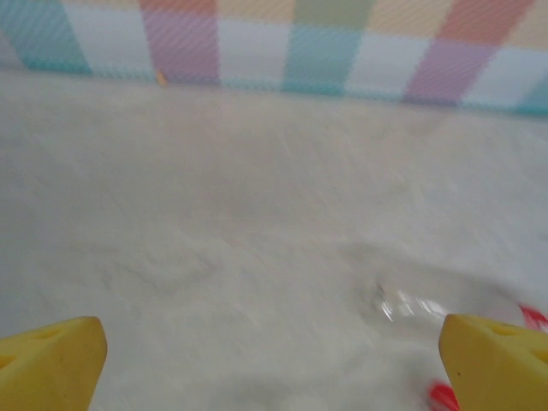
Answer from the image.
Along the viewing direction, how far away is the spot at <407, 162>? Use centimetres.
41
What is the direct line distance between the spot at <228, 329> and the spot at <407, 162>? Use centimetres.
29
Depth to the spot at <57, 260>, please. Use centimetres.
31
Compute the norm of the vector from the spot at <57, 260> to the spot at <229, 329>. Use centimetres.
17
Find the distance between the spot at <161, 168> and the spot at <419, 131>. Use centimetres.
33
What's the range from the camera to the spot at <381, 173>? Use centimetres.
40
